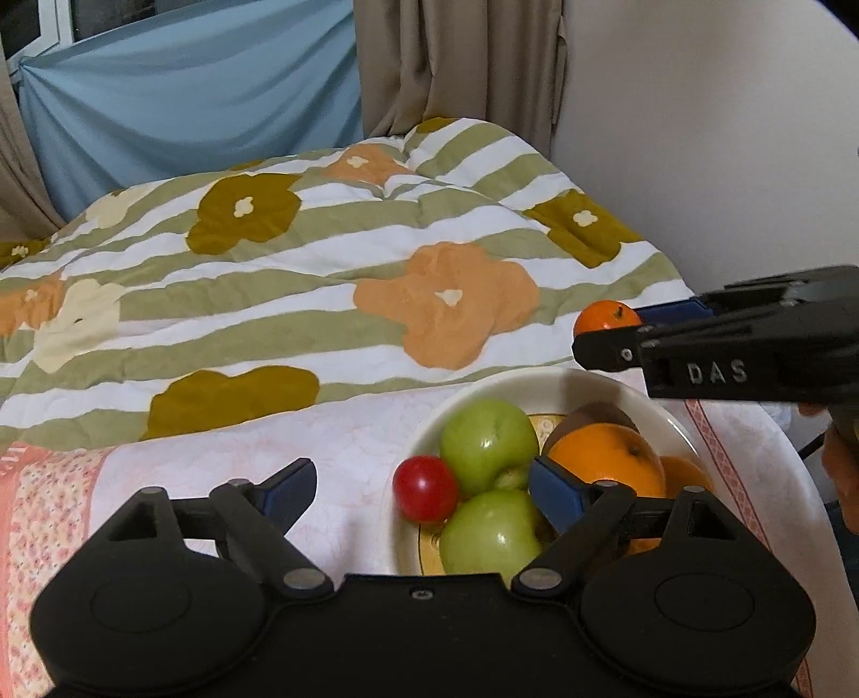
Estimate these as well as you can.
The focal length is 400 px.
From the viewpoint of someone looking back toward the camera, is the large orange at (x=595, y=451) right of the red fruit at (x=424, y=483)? no
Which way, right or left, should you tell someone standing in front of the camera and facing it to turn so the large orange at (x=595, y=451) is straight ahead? left
